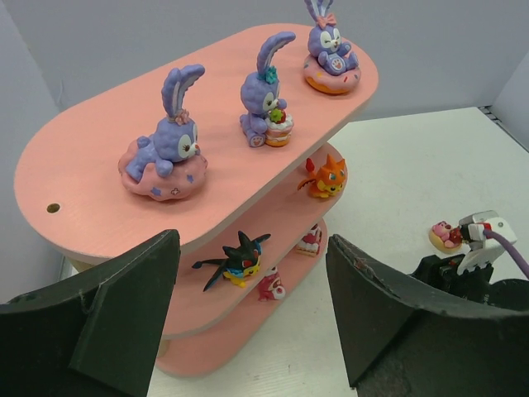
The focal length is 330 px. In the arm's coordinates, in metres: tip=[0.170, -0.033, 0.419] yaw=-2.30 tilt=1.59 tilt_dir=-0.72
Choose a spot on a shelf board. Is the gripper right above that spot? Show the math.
Shelf board: at (197, 355)
Where the gripper would land: (251, 299)
Offset right in the picture ~ -0.080 m
Offset up in the picture ~ 0.052 m, ignoring height (the point only appears below the landing spot because of the viewpoint)
Picture right, in the arm's axes = (cos(yaw), sin(yaw)) = (cos(-2.30), sin(-2.30)) = (-0.666, -0.746)
Picture up, in the arm's axes = (-sin(yaw), cos(yaw)) = (0.746, -0.666)
Move = offset right * picture right + offset up * picture up = -0.080 * (-0.666, -0.746) + 0.052 * (0.746, -0.666) = (0.092, 0.025) m
Target = tip + move = (0.170, -0.033) + (0.092, 0.025) = (0.262, -0.008) m
Length of the move = sqrt(0.092**2 + 0.025**2) = 0.095 m
Lined up (within 0.02 m)? 0.095 >= 0.02, so no
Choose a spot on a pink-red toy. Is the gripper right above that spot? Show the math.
Pink-red toy: at (270, 289)
Where the gripper would land: (251, 299)
Offset right in the picture ~ 0.026 m
Offset up in the picture ~ 0.142 m
Picture right, in the arm's axes = (cos(yaw), sin(yaw)) = (cos(-2.30), sin(-2.30)) = (-0.666, -0.746)
Picture up, in the arm's axes = (-sin(yaw), cos(yaw)) = (0.746, -0.666)
Move = offset right * picture right + offset up * picture up = 0.026 * (-0.666, -0.746) + 0.142 * (0.746, -0.666) = (0.089, -0.114) m
Target = tip + move = (0.170, -0.033) + (0.089, -0.114) = (0.259, -0.147) m
Length of the move = sqrt(0.089**2 + (-0.114)**2) = 0.145 m
Lined up (within 0.02 m)? 0.145 >= 0.02, so no
